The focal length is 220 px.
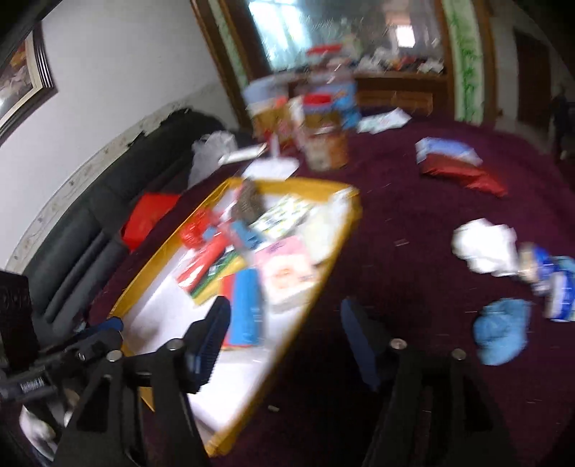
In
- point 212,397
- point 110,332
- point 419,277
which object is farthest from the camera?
point 419,277

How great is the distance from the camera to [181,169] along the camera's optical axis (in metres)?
1.16

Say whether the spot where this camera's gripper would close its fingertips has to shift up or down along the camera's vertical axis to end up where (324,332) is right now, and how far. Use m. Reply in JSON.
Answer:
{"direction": "down", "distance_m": 0.048}

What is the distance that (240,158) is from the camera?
1.607ft

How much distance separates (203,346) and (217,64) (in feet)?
5.89

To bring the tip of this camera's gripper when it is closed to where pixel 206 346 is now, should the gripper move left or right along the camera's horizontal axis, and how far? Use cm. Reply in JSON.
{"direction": "left", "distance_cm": 3.4}

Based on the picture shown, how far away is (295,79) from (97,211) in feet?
4.55

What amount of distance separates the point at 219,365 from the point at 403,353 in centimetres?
18.6

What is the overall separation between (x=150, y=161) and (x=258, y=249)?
1170 mm

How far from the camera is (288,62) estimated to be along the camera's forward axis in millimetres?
1167

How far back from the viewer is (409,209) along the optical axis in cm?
26.6

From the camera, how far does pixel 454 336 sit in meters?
0.15

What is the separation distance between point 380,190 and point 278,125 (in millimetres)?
245

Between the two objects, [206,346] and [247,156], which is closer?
[206,346]

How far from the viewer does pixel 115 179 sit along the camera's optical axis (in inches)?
35.54

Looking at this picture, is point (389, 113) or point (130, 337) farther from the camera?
point (389, 113)

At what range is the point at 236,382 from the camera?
0.17 meters

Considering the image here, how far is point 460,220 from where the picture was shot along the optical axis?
0.23 metres

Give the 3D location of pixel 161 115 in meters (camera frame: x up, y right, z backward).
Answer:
(0.882, -0.877, -1.178)

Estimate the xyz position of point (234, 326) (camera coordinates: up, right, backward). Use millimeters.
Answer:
(-80, -50, -195)

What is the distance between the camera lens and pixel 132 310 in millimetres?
250

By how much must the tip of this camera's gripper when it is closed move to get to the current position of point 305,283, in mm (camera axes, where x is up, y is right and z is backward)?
(-3, 17, -78)

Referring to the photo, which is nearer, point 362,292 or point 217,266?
point 362,292

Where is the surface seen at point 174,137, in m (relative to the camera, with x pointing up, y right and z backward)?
(0.647, -0.694, -1.126)

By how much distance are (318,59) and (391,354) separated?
53.0cm

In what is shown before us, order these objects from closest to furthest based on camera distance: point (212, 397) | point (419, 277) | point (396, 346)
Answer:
point (396, 346) → point (212, 397) → point (419, 277)

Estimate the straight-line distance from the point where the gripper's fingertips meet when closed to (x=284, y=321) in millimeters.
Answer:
89
